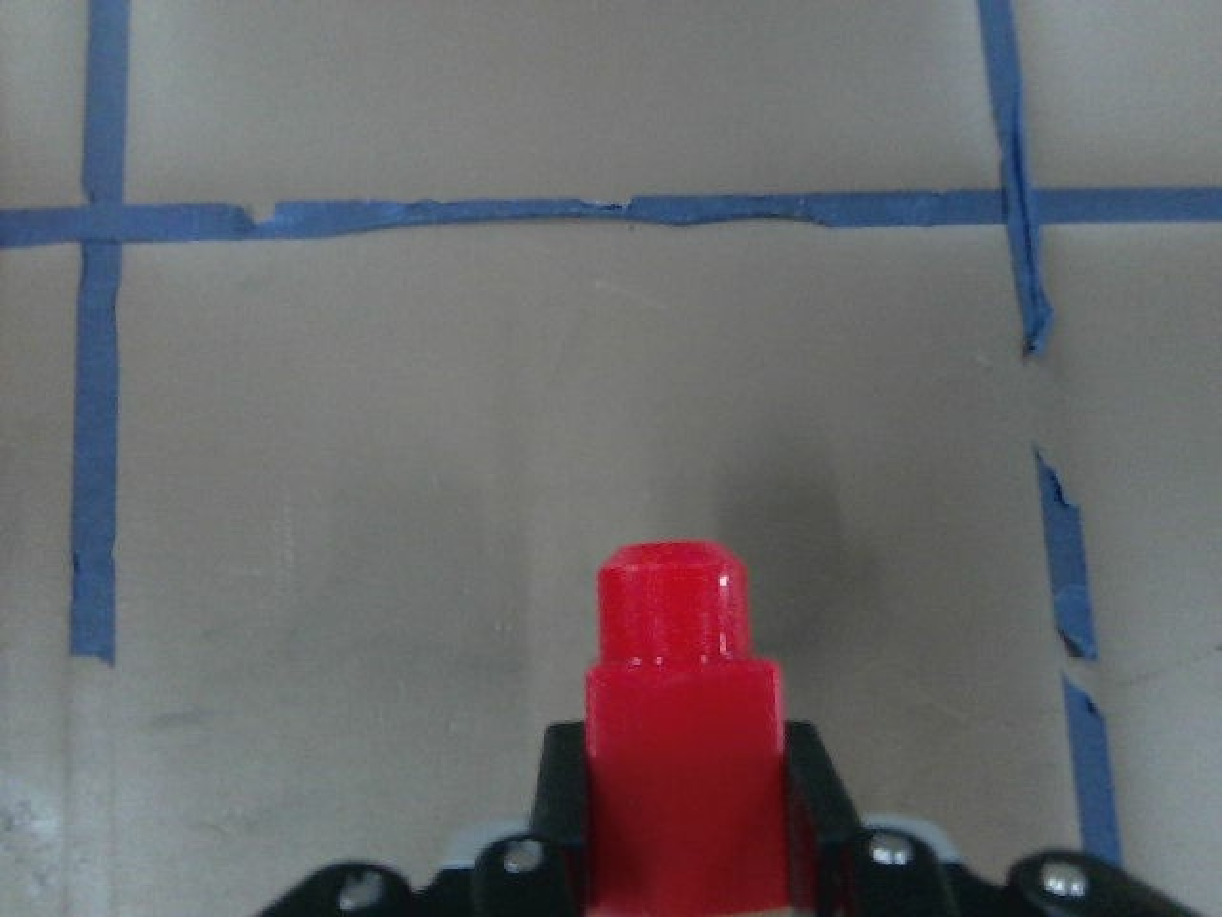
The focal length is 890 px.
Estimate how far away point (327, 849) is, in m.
0.205
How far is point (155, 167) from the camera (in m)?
0.222
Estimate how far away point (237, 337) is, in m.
0.218
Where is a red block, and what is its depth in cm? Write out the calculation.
Location: (684, 717)
Opposite edges: (586, 732), (780, 727)
Span in the image = √((780 − 586)² + (732 − 727)²) = 194 px
Actual span ≈ 3.1 cm
Distance = focal length × actual span ÷ span in the image = 890 × 3.1 ÷ 194 = 14.2 cm
